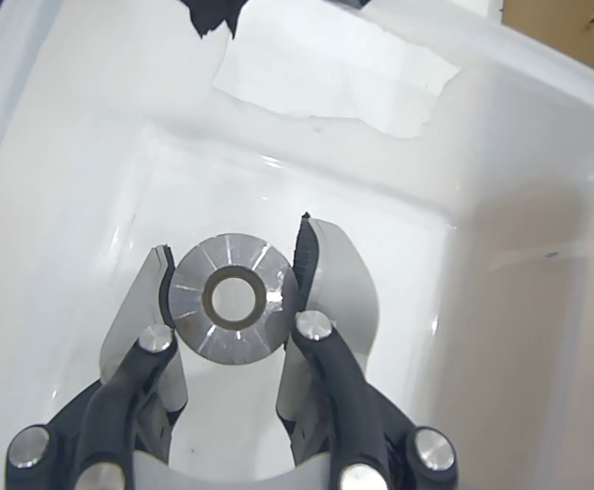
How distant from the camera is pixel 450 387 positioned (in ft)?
0.583

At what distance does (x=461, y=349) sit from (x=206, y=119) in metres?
0.166

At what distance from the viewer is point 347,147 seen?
0.535 ft

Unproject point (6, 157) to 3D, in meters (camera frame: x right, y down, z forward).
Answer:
(-0.068, -0.021, 0.073)

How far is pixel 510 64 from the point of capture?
0.334 ft

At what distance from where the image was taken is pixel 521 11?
0.213 metres

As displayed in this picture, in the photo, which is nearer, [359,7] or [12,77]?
[12,77]

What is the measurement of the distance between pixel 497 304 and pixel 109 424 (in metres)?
0.164

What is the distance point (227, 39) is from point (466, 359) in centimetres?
17.1

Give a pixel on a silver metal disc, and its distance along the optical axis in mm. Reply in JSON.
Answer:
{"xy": [235, 299], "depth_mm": 106}

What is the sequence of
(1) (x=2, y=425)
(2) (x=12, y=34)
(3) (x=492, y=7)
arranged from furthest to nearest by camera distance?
(3) (x=492, y=7) > (1) (x=2, y=425) > (2) (x=12, y=34)

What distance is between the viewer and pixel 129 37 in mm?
116

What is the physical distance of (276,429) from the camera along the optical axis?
0.165 m

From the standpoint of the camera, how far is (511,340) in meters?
0.155

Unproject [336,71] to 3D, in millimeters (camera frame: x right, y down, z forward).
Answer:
(12, -57, 117)

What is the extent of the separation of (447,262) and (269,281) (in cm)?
12.6

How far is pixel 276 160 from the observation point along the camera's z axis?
0.591ft
